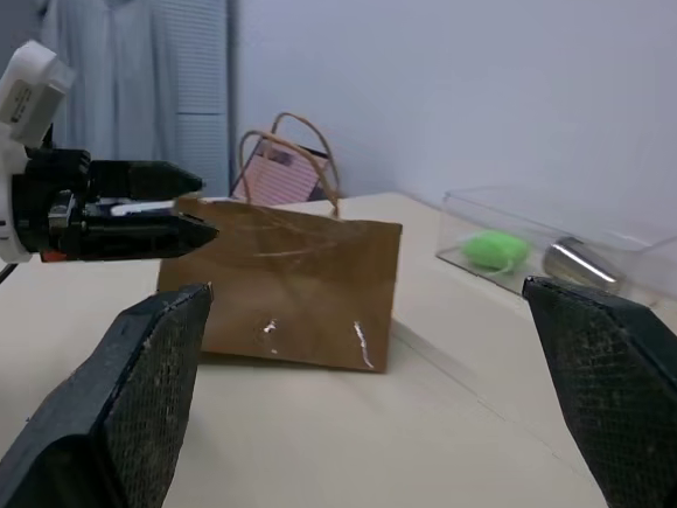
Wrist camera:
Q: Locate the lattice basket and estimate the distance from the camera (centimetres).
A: I can't find the lattice basket in this picture.
